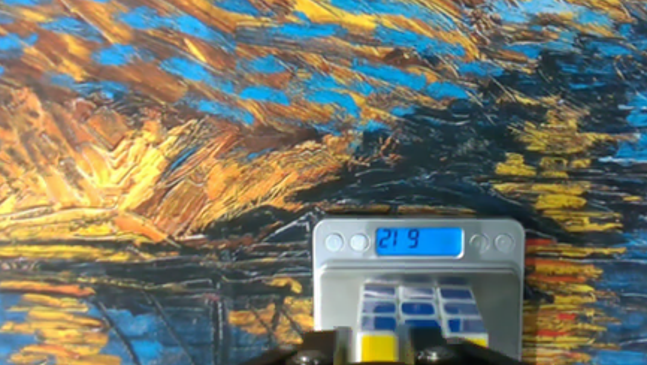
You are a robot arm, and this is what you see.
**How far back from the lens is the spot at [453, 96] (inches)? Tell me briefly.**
Somewhere near 12.9 inches.

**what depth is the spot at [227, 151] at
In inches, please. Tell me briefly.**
Around 13.5 inches.

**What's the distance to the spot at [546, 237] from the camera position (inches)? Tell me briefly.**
Looks like 13.3 inches.

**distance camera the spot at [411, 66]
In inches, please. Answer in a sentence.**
The depth is 12.8 inches.

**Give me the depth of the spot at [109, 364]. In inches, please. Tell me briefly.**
About 14.6 inches.

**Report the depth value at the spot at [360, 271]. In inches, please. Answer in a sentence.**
That's 13.3 inches.

